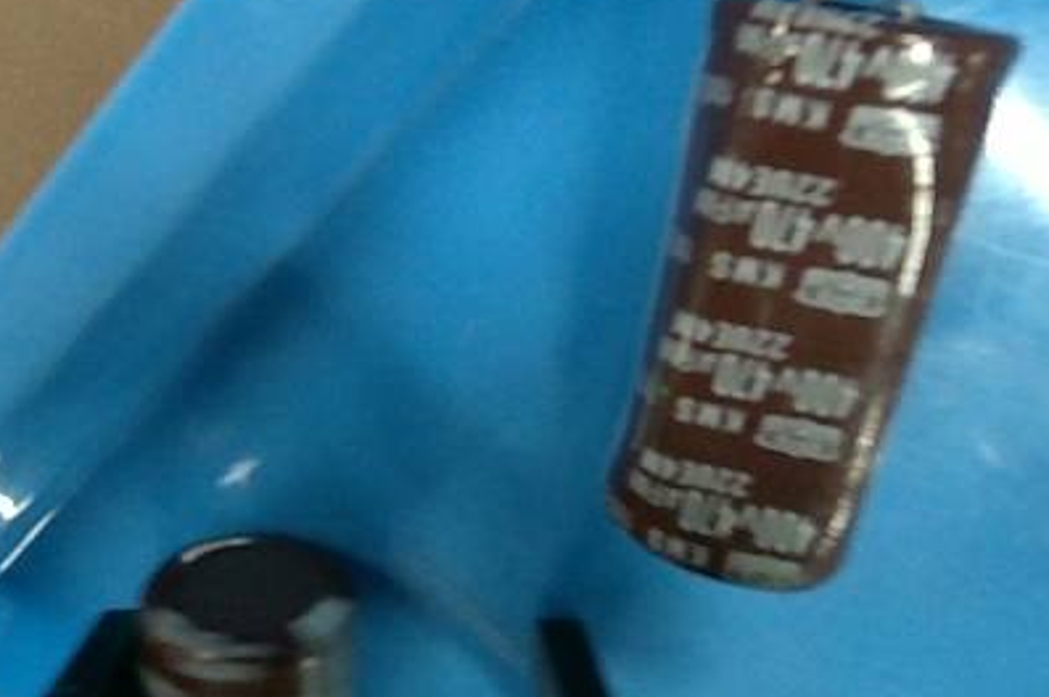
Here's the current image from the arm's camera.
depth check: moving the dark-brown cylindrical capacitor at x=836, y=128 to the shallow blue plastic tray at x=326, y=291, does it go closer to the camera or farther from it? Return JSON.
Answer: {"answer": "farther"}
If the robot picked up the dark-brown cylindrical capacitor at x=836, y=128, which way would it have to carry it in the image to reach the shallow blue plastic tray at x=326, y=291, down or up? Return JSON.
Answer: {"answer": "down"}
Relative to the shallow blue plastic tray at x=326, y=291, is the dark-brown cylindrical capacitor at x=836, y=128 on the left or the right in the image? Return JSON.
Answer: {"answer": "right"}
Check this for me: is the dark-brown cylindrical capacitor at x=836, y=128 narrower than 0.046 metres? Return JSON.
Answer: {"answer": true}
